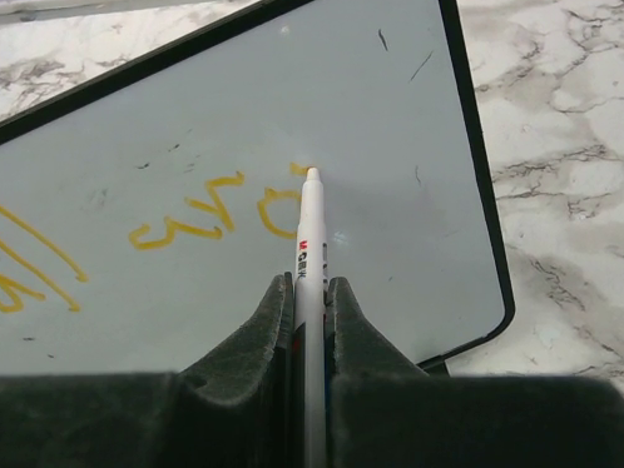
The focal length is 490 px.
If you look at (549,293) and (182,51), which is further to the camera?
(549,293)

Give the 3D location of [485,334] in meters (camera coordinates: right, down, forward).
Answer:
(0.092, 0.053, 0.256)

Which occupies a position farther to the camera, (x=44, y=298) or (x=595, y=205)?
(x=595, y=205)

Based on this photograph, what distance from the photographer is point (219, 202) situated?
7.22 inches

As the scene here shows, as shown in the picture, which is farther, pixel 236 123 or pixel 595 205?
pixel 595 205

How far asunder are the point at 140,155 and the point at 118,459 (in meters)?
0.15

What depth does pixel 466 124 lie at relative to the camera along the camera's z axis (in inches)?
7.01

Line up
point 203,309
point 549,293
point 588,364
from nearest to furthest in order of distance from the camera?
point 203,309, point 588,364, point 549,293

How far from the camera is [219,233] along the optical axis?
192 mm

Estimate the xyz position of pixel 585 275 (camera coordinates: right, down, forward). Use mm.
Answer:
(168, 26, 291)

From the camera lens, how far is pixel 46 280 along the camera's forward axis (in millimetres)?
192

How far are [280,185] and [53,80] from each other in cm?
43.0

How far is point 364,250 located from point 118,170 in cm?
10.0

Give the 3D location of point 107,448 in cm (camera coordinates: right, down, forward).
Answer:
(-1.3, 1.4, 3.3)

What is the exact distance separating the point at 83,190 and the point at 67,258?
3.1cm

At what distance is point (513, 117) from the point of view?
0.35 metres

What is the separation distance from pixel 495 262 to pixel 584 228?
12.0 cm

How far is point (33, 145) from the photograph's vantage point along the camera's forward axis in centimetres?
16.1

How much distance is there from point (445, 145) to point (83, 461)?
0.558 ft

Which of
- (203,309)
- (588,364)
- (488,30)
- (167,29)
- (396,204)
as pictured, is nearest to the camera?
(396,204)

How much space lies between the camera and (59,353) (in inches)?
8.55

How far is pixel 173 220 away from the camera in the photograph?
185mm

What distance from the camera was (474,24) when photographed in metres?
0.39
